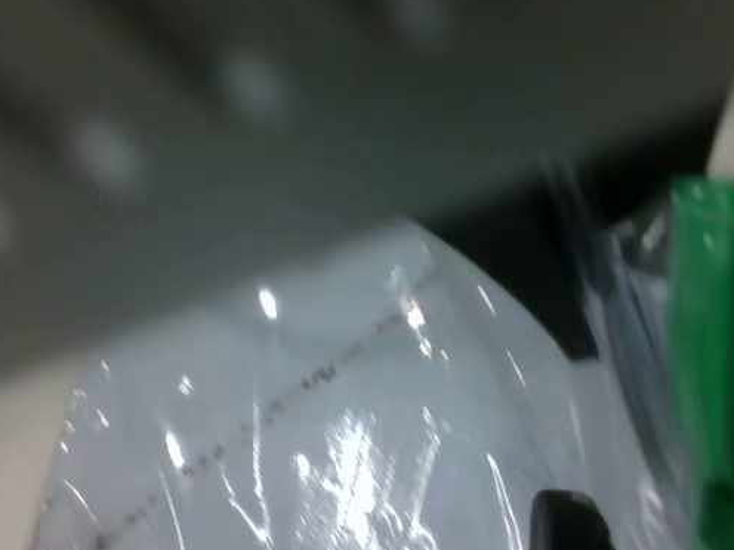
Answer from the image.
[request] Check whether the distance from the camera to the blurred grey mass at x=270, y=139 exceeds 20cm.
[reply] yep
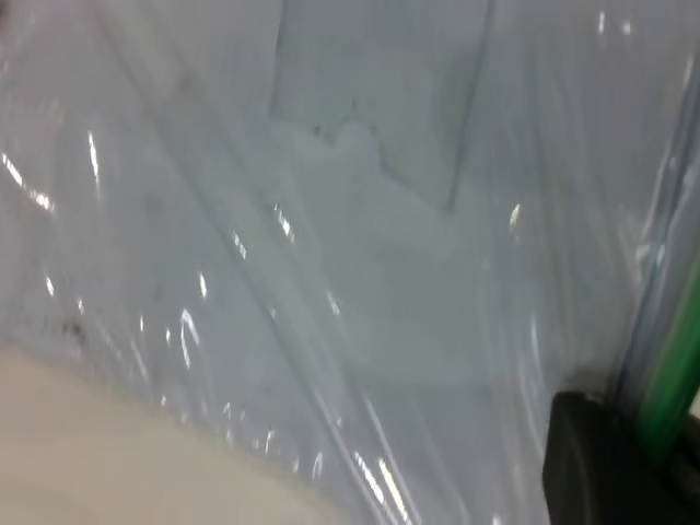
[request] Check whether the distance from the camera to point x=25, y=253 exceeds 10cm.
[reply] yep
